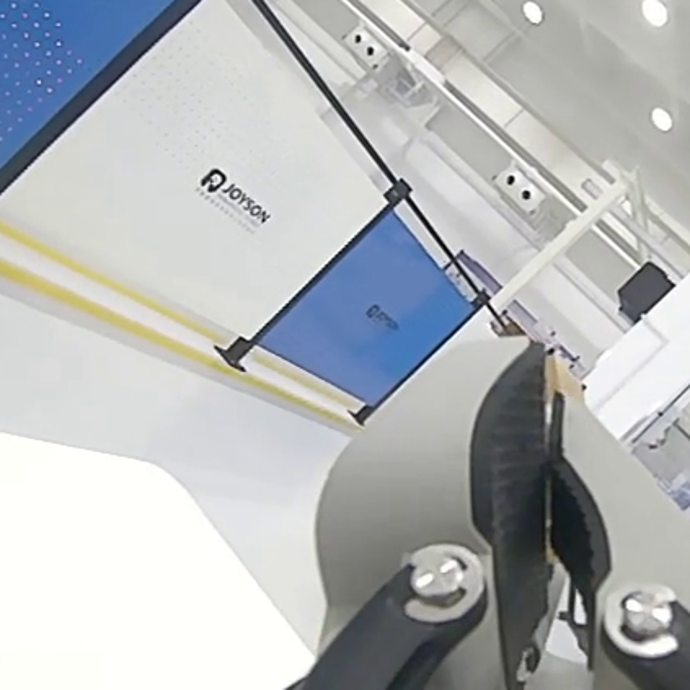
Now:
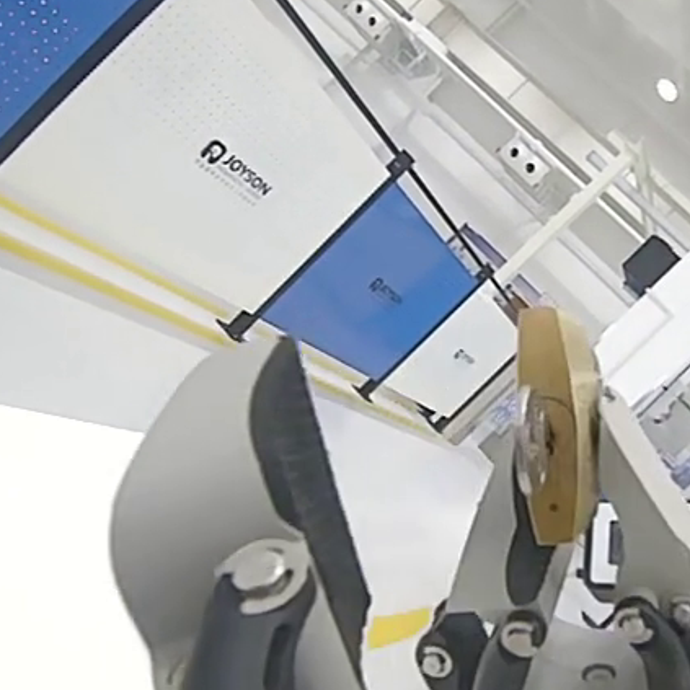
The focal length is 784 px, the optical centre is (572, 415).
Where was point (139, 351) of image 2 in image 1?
[138, 378]
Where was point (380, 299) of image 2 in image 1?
[377, 325]
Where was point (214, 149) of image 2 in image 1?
[214, 177]
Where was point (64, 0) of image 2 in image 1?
[68, 32]
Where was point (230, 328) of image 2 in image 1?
[228, 354]
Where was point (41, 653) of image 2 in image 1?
[50, 677]
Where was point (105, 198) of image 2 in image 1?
[105, 225]
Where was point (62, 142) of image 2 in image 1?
[64, 170]
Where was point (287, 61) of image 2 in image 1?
[287, 91]
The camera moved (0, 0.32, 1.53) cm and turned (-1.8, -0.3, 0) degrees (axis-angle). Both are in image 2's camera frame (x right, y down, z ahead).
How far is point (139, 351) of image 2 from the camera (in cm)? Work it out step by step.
In image 1: (138, 378)
Lens distortion: small
Without the rotation = (138, 378) rotated by (1.8, 0.3, 0) degrees = (142, 353)
Parallax in x = 142 − 139 = 3 px, too small to triangulate
Depth ≈ 253.5 cm
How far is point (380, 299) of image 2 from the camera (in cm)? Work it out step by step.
In image 1: (377, 325)
Lens distortion: small
Without the rotation = (377, 325) rotated by (1.8, 0.3, 0) degrees = (381, 300)
Parallax in x = 381 − 380 = 1 px, too small to triangulate
Depth ≈ 431.7 cm
